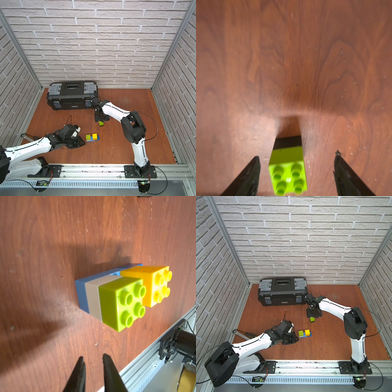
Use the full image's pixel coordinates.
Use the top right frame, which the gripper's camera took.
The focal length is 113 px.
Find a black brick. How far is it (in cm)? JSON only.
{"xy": [287, 142], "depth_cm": 12.5}
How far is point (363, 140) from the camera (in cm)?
13.8
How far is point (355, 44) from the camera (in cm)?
11.0
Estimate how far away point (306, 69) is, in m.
0.115
